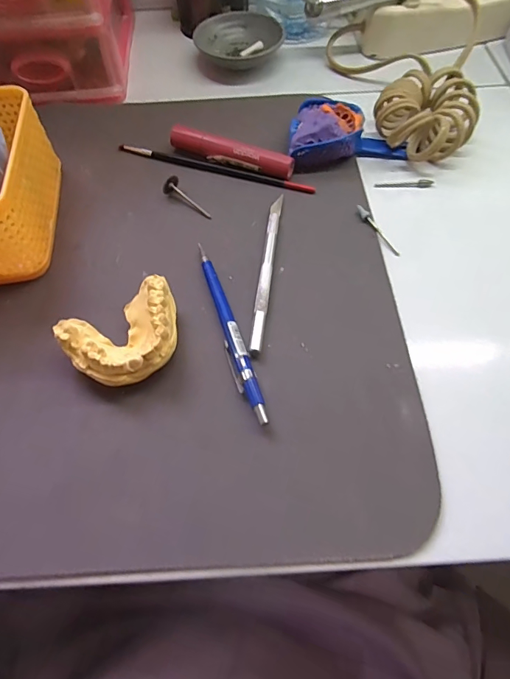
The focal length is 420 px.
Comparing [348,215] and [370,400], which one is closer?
[370,400]

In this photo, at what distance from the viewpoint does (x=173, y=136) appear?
347 mm

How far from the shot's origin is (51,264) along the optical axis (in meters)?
0.298

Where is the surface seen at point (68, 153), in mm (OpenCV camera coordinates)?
(-161, -161, 360)

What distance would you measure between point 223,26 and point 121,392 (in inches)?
15.64

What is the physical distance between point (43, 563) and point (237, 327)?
158mm

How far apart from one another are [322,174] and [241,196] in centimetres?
7.2

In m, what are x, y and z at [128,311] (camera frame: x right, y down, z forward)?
(-0.078, -0.018, 0.258)

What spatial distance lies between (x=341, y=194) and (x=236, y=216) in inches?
3.35

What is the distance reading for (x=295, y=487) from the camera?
0.219 m

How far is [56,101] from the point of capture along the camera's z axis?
37.9 centimetres

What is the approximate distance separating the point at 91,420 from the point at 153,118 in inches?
11.66

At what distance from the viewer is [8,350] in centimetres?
26.1

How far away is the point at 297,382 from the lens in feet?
0.804

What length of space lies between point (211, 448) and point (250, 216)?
0.176 meters

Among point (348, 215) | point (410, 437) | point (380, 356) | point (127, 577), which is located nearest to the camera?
point (127, 577)

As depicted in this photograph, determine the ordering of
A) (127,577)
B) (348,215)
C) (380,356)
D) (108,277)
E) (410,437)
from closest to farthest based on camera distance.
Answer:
(127,577) < (410,437) < (380,356) < (108,277) < (348,215)

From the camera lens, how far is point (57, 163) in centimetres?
33.0

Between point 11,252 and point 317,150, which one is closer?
point 11,252

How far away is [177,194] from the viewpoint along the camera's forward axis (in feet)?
1.064

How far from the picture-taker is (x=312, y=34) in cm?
45.5

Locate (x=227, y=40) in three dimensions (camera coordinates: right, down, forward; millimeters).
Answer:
(-29, -310, 432)

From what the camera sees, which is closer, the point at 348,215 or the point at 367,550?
the point at 367,550
